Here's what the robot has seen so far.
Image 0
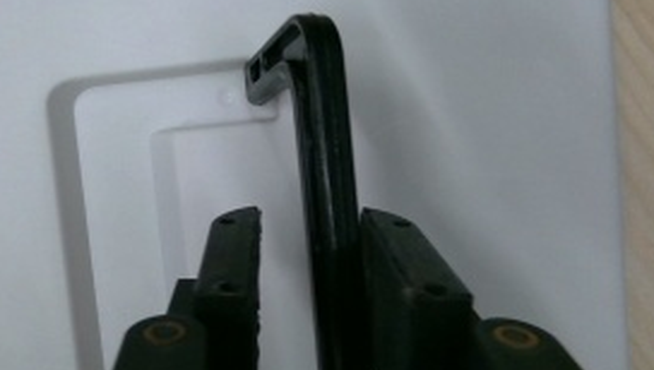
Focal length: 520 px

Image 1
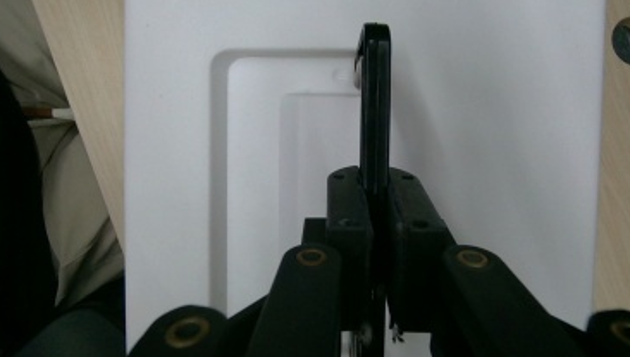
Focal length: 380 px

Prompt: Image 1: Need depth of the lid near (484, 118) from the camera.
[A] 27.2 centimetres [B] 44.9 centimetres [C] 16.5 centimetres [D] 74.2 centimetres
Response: C

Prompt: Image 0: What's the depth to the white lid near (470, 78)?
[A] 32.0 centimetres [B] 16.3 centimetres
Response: B

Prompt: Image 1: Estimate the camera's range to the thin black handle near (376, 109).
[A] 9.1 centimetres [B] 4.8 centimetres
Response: A

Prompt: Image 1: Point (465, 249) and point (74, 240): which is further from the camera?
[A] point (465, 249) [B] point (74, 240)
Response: B

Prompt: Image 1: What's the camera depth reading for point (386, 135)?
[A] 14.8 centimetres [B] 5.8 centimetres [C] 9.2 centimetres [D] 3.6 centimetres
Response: C

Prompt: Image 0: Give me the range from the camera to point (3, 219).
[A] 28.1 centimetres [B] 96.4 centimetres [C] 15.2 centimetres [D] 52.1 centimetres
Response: C

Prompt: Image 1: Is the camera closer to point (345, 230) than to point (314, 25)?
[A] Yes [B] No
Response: A

